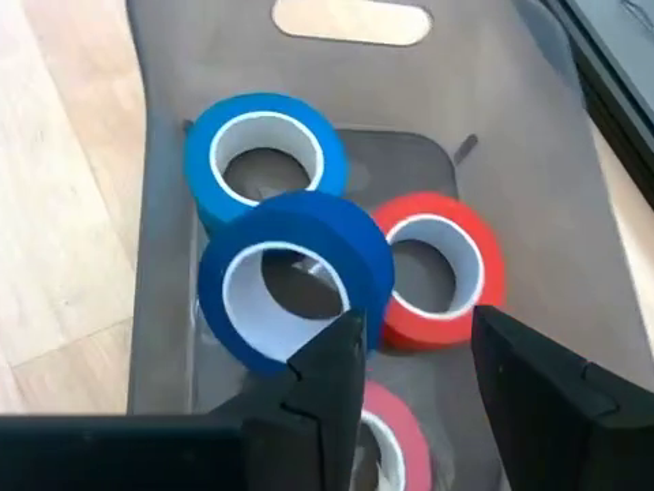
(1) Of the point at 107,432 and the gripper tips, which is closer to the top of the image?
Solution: the gripper tips
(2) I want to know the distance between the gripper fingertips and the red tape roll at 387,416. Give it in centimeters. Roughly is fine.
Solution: approximately 6 centimeters
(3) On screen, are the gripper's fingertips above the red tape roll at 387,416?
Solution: yes
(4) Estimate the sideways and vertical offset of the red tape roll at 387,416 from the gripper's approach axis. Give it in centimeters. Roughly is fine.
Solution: 1 centimeter left, 5 centimeters down
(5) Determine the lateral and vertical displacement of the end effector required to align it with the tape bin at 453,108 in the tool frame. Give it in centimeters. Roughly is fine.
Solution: 3 centimeters right, 4 centimeters up
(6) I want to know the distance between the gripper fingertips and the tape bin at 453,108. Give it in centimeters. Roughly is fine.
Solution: approximately 16 centimeters
